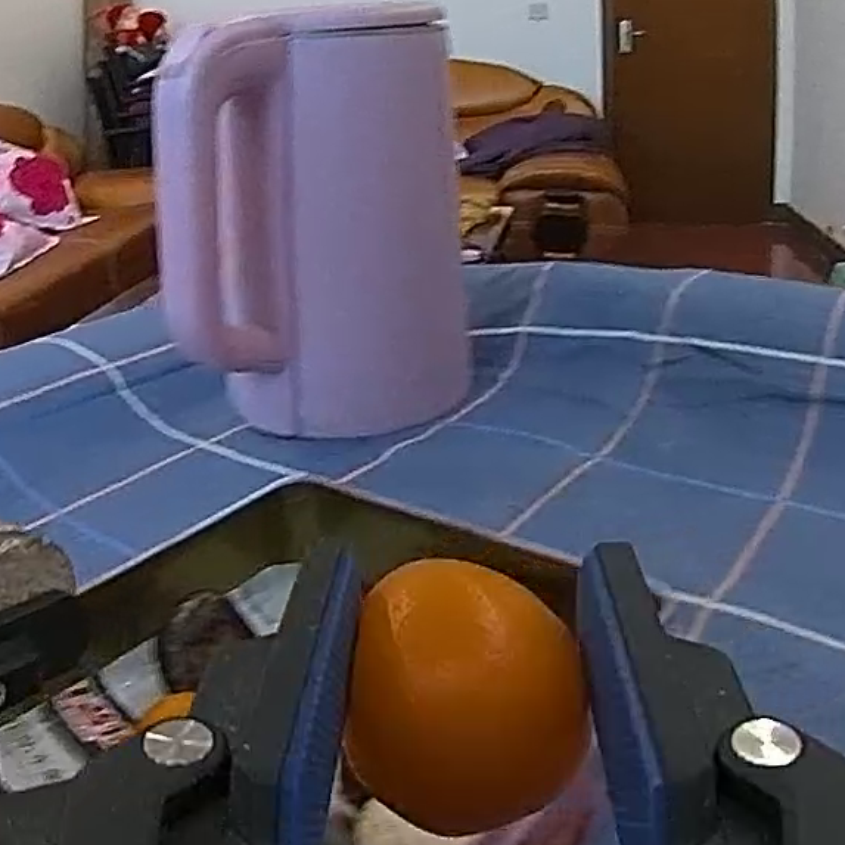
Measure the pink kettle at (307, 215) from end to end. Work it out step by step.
True size: about 20.9 cm
Edges: (293, 10), (323, 437)
Size in the image = sqrt((323 - 293)^2 + (437 - 10)^2) = 428 px
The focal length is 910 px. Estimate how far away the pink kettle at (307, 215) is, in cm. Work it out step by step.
Depth = focal length * true size / size in the image = 910 * 20.9 / 428 = 44.4 cm
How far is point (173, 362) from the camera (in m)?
0.508
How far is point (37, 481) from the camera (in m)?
0.395
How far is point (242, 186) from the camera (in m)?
0.411
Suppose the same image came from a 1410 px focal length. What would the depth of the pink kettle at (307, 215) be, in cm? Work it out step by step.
Depth = focal length * true size / size in the image = 1410 * 20.9 / 428 = 68.9 cm
